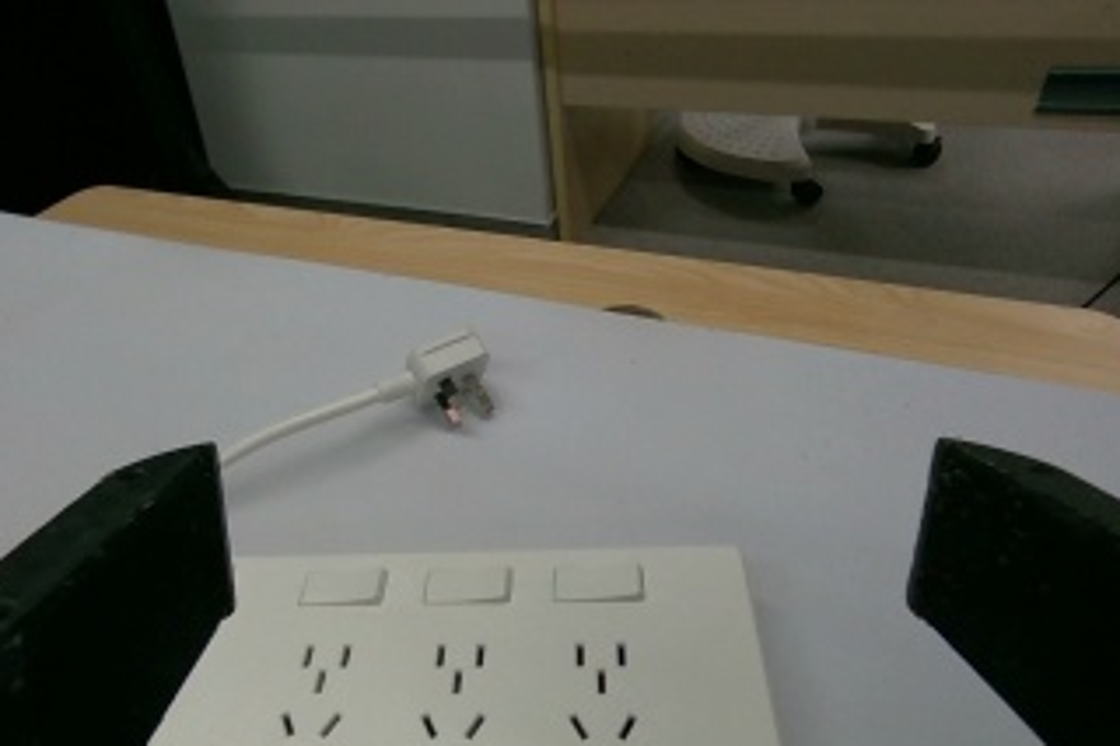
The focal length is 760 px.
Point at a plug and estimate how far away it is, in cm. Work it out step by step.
Position in the image: (449, 362)
Opposite edges: (441, 341), (462, 411)
Span in pixels = √((462 - 441)² + (411 - 341)²) = 73 px
True span ≈ 3.4 cm
Depth = focal length × true span / span in pixels = 760 × 3.4 / 73 = 35.4 cm
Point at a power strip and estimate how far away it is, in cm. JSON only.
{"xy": [428, 691], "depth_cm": 23.3}
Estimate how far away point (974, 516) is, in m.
0.09
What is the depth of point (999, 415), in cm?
32.4
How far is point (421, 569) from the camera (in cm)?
26.8
